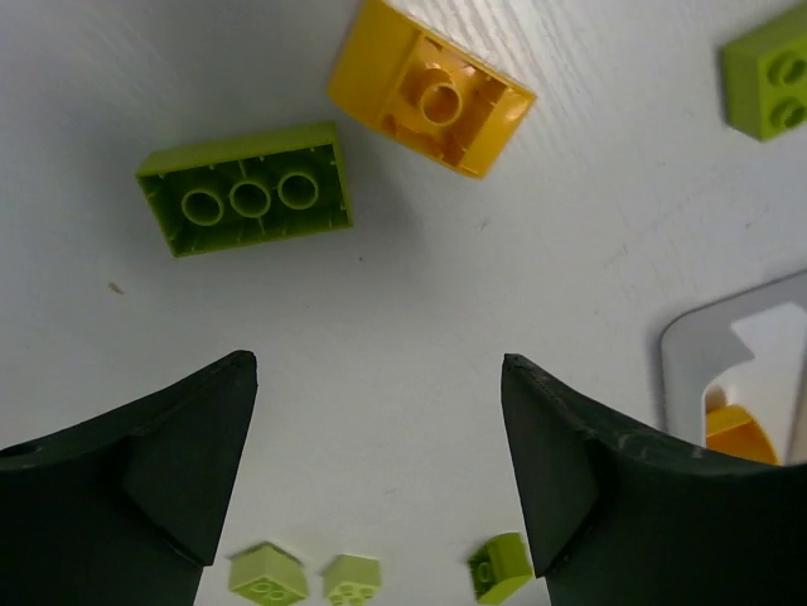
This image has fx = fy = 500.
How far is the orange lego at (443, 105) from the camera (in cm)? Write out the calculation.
True size ~ 5.8 cm
Edges: (346, 45), (504, 143)
Apparent size = sqrt((504 - 346)**2 + (143 - 45)**2) = 186 px
Depth = focal length * true size / apparent size = 500 * 5.8 / 186 = 15.6 cm
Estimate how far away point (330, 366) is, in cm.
24.1
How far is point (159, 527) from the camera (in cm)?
9.0
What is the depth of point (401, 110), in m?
0.152
